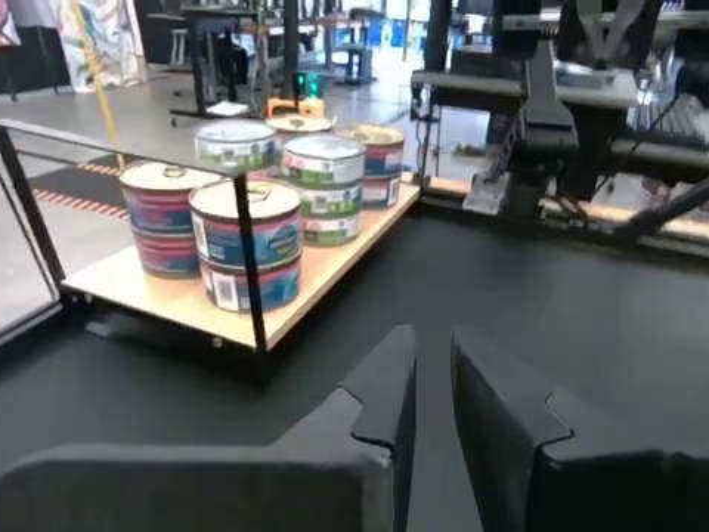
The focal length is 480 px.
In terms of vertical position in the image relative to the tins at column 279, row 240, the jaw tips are further down.
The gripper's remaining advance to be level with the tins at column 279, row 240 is 26 centimeters.
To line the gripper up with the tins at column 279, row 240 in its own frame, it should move 9 centimeters to the left and 5 centimeters down.
